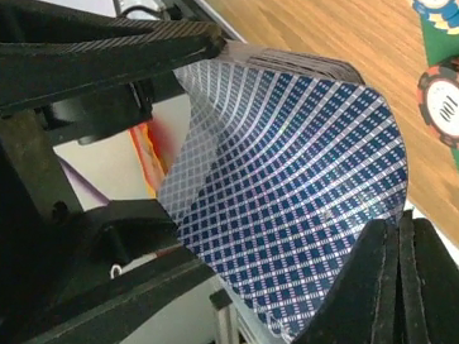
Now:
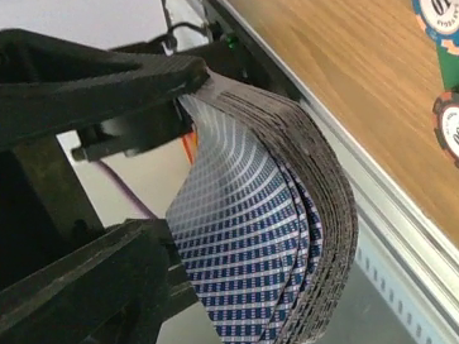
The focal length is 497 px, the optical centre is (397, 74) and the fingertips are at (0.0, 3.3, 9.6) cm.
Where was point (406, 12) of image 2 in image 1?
out of view
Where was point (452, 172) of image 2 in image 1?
[432, 149]
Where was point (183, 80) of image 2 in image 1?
[204, 44]
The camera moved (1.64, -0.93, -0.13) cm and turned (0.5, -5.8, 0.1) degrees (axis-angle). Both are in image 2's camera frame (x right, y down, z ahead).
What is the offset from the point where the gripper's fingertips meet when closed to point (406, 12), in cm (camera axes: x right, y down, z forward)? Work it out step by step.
Match in image 1: out of view, so can't triangulate
Depth ~ 25.0 cm
Right of the camera = (x - centre x) * depth / focal length = (406 - 397) * 25.0 / 497 = 0.5 cm
Down from the camera = (y - centre y) * depth / focal length = (12 - 74) * 25.0 / 497 = -3.1 cm
From the fingertips = (right, down, depth) - fingertips = (0.5, -3.1, 25.0) - (0.0, 3.3, 9.6) = (0.5, -6.4, 15.4) cm
Is that point where the fingertips would close? no
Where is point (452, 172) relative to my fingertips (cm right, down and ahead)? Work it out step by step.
Match in image 1: (432, 149)
Lens distortion: small
Without the rotation = (432, 149) rotated by (-0.5, 5.8, -0.1) degrees = (483, 154)
Disparity in x = 483 - 452 = 31 px
Pixels from centre = 483 - 397 = 86 px
Depth = (focal length * move right - pixels from centre * move ahead) / disparity = (497 * 1.64 - 86 * (-0.13)) / 31 = (815.08 - (-11.18)) / 31 = 826.26 / 31 = 26.7 cm
Right of the camera = (x - centre x) * depth / focal length = (452 - 397) * 26.7 / 497 = 3.0 cm
Down from the camera = (y - centre y) * depth / focal length = (172 - 74) * 26.7 / 497 = 5.3 cm
From the fingertips = (right, down, depth) - fingertips = (3.0, 5.3, 26.7) - (0.0, 3.3, 9.6) = (3.0, 2.0, 17.1) cm
Is that point where the fingertips would close? no
